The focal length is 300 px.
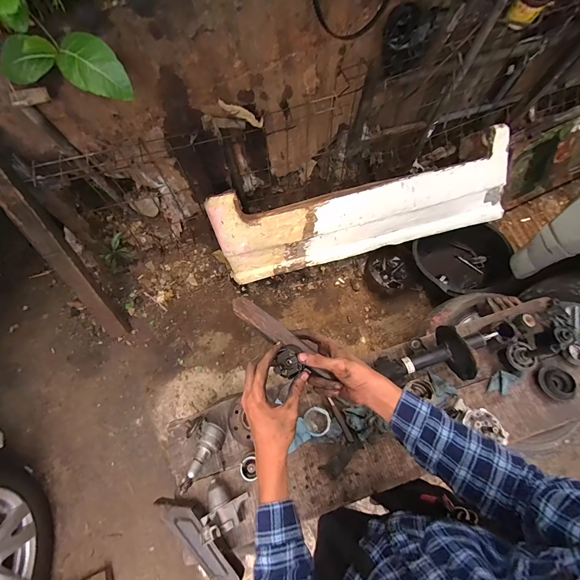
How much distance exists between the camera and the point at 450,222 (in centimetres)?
151.7

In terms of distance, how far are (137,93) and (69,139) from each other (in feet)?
0.93

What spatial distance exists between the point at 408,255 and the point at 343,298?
1.256ft

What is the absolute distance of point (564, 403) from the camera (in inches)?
33.96

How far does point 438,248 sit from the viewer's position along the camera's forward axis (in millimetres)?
1649

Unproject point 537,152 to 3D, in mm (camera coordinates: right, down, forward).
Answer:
(1229, -682, 1525)

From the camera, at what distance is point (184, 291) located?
152.2 cm

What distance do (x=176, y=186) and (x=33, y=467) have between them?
127.7 cm

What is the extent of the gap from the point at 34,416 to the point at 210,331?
31.55 inches

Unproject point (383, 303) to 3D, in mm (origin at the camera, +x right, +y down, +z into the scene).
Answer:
(471, 69, 1536)

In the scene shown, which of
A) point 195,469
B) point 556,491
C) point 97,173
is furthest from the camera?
point 97,173

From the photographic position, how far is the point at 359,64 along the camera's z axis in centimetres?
103.7

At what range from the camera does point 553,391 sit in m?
0.87

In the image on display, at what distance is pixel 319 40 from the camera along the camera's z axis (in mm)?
903

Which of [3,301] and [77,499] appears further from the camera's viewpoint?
[3,301]

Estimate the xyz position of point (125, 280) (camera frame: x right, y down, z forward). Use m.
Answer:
(-0.812, -0.048, 1.475)

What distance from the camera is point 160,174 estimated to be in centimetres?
119.8

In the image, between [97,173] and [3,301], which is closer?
[97,173]

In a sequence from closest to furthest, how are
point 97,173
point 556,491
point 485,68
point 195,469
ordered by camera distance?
point 556,491, point 195,469, point 97,173, point 485,68

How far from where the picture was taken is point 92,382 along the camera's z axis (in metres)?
1.33

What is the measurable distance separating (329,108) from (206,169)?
0.53m

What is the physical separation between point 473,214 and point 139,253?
1643 mm

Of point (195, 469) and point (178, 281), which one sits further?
point (178, 281)
